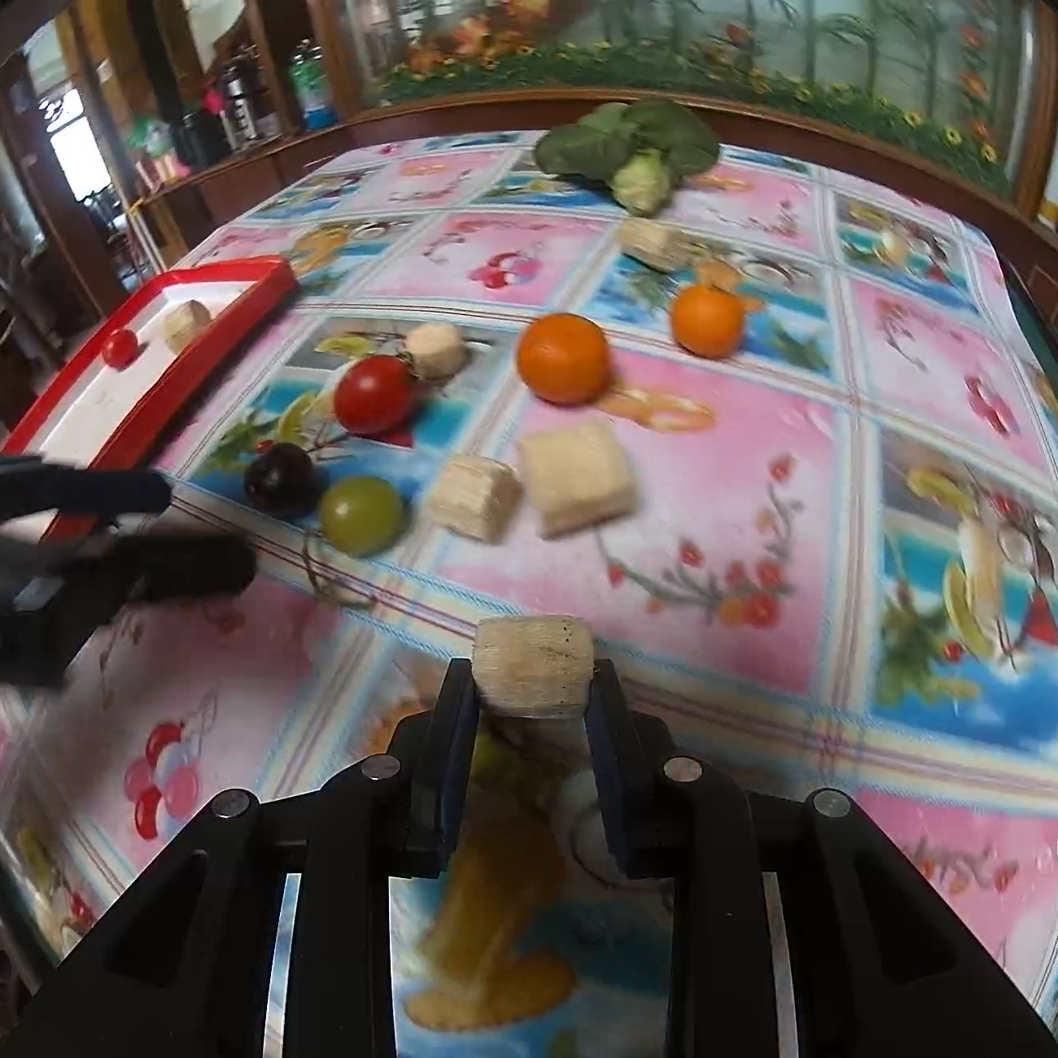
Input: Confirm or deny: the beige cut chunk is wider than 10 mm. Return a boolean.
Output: true
